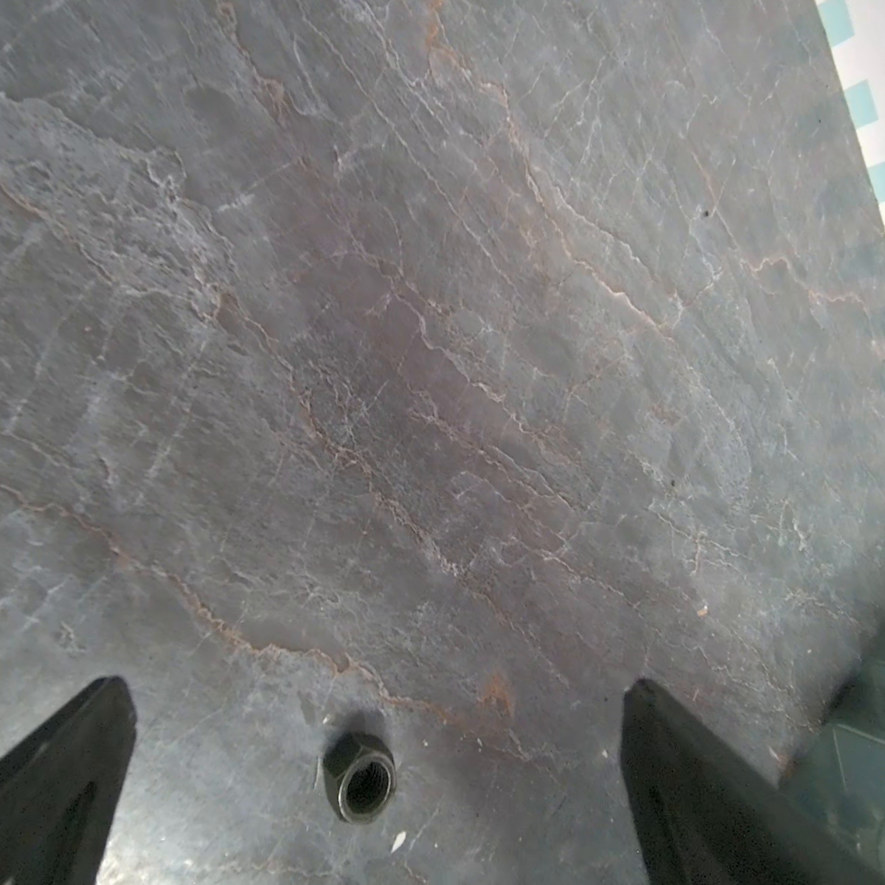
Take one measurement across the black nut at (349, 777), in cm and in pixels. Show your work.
Actual size ≈ 2.3 cm
Edge pixels: (324, 780), (394, 774)
Size in the image = √((394 − 324)² + (780 − 774)²) = 70 px
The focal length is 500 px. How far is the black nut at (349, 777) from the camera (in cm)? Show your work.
Distance from the camera = focal length × actual size / size in the image = 500 × 2.3 / 70 = 16.4 cm
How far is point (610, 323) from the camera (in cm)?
22.9
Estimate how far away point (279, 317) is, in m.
0.157
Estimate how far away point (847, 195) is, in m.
0.344
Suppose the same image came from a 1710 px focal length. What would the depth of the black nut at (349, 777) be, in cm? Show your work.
Distance from the camera = focal length × actual size / size in the image = 1710 × 2.3 / 70 = 56.2 cm
